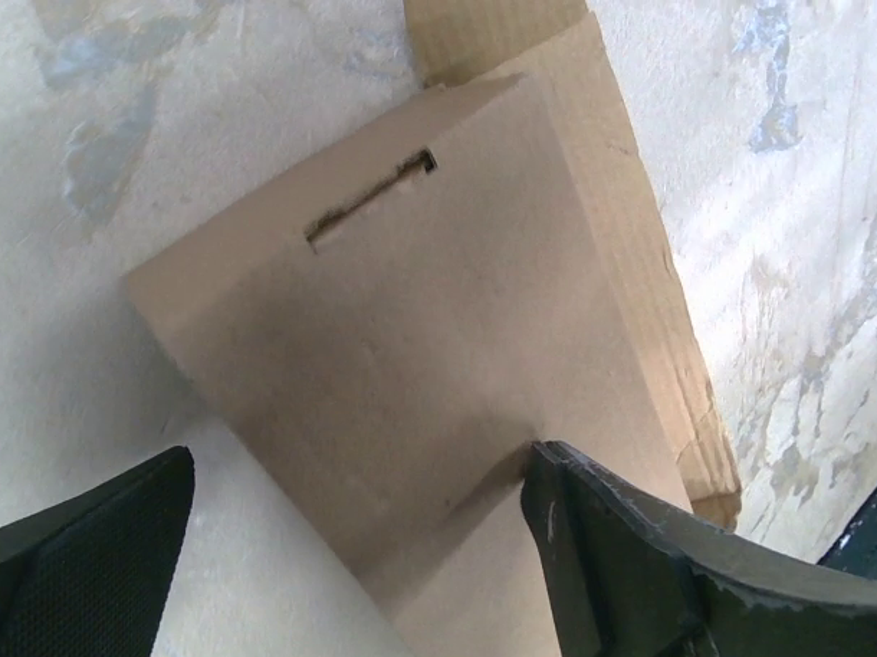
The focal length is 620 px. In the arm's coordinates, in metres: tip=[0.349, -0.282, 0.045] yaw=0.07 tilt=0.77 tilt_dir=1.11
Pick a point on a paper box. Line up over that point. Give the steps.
Paper box: at (444, 331)
Going straight down, the gripper lands at: (369, 451)
Gap right in the image: about 0.008 m
Gap up in the image: about 0.032 m
Image right, in the arm's axes = (cos(yaw), sin(yaw)) = (cos(0.07), sin(0.07)) = (0.998, 0.070)
Image up, in the arm's axes = (-sin(yaw), cos(yaw)) = (-0.070, 0.998)
Move = gap right * image right + gap up * image up = 0.008 * (0.998, 0.070) + 0.032 * (-0.070, 0.998) = (0.006, 0.032) m
Target = tip + move = (0.349, -0.282) + (0.006, 0.032) = (0.355, -0.250) m
Length of the move = sqrt(0.006^2 + 0.032^2) = 0.033 m
Already lined up (within 0.02 m)? 0.033 >= 0.02, so no
